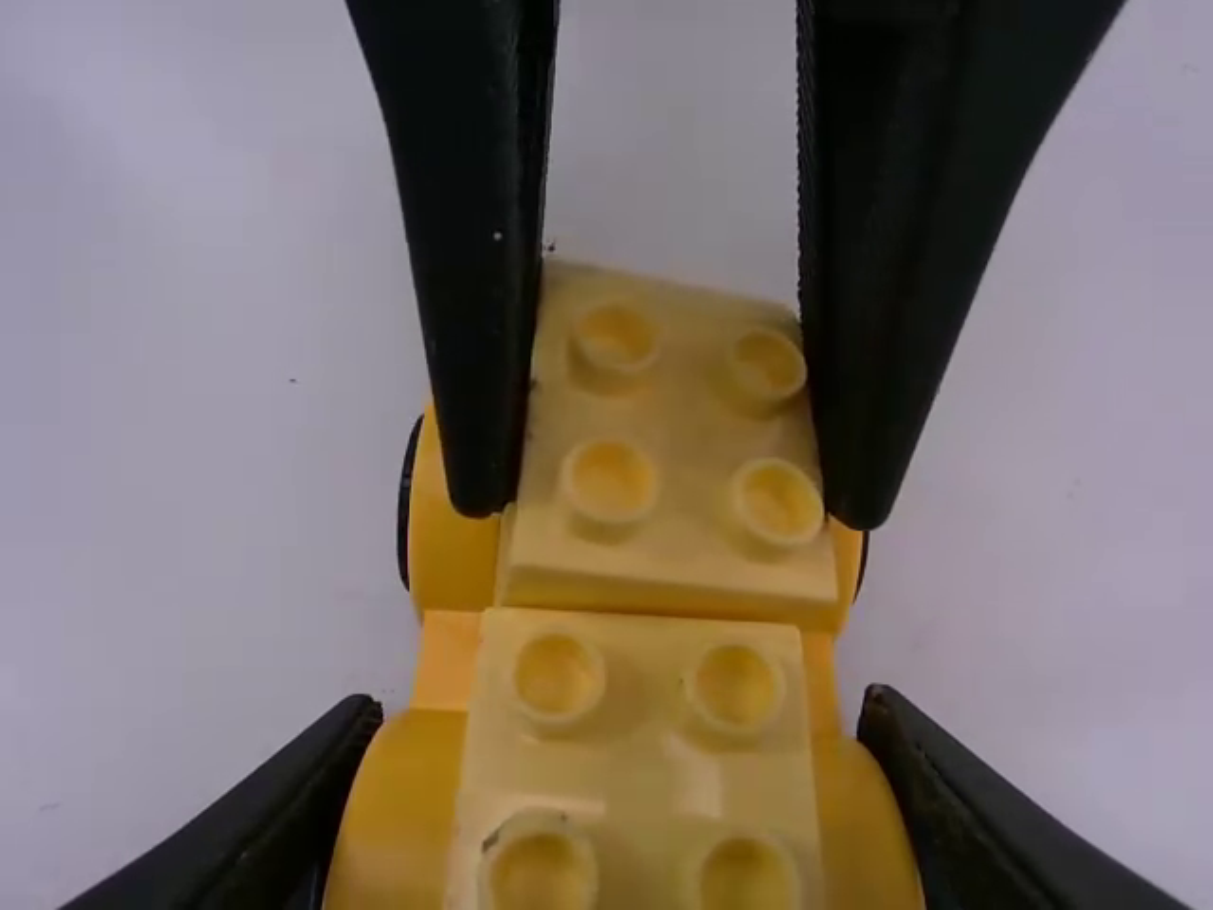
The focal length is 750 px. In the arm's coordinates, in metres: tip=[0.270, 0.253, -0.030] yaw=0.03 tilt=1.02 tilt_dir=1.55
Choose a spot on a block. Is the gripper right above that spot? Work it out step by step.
Block: at (637, 776)
Where the gripper would land: (614, 736)
Offset right in the image: about 0.000 m
Offset up in the image: about -0.010 m
Image right, in the arm's axes = (cos(yaw), sin(yaw)) = (cos(0.03), sin(0.03)) = (1.000, 0.030)
Image up, in the arm's axes = (-sin(yaw), cos(yaw)) = (-0.030, 1.000)
Move = offset right * image right + offset up * image up = 0.000 * (1.000, 0.030) + (-0.010) * (-0.030, 1.000) = (0.000, -0.010) m
New position = tip + move = (0.270, 0.253) + (0.000, -0.010) = (0.270, 0.243) m
Length of the move = sqrt(0.000^2 + (-0.010)^2) = 0.010 m
Lined up (within 0.02 m)? 0.010 < 0.02, so yes
